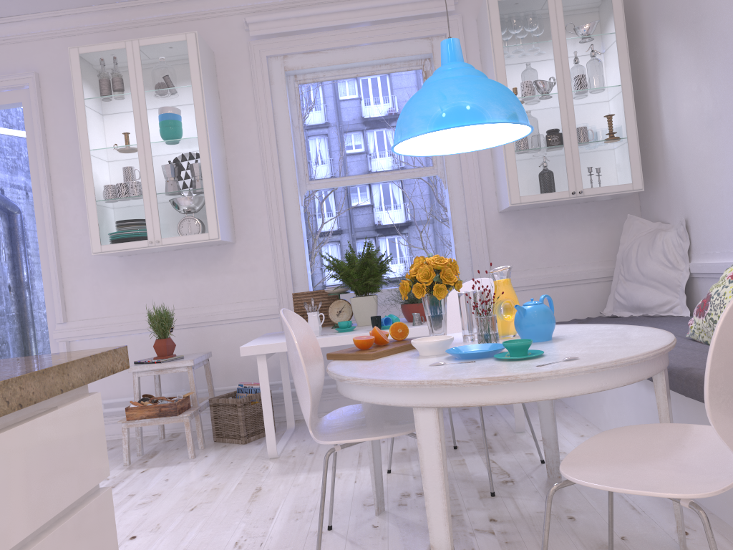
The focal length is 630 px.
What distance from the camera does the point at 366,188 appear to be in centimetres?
765

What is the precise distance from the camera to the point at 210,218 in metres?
3.95

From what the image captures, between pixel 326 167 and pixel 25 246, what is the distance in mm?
2723

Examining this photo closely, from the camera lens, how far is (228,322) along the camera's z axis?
434cm

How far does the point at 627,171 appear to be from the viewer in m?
3.87

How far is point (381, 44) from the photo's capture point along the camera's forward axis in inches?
171

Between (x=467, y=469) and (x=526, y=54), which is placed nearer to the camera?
(x=467, y=469)

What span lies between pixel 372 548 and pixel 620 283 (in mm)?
2576

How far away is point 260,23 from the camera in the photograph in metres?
4.24

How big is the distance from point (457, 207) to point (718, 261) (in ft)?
5.35

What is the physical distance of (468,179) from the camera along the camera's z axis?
4288 mm

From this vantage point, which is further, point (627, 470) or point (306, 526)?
point (306, 526)

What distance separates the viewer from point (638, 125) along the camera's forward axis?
413 centimetres

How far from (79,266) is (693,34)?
4.02 meters

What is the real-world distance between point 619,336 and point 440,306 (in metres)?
0.64

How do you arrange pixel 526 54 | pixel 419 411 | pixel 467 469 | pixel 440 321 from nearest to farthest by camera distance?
pixel 419 411
pixel 440 321
pixel 467 469
pixel 526 54

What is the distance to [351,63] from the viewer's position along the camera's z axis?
435 cm

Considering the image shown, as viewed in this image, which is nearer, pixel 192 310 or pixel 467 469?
pixel 467 469

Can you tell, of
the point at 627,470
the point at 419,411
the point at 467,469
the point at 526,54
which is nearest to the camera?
the point at 627,470

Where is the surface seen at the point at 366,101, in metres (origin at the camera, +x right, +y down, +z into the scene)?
(0.00, -1.22, 4.45)

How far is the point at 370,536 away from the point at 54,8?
13.1 feet

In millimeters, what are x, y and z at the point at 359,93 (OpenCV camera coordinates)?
(-48, -1274, 4458)

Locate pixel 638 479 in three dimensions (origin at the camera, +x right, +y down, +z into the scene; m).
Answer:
(0.57, 0.43, 1.32)
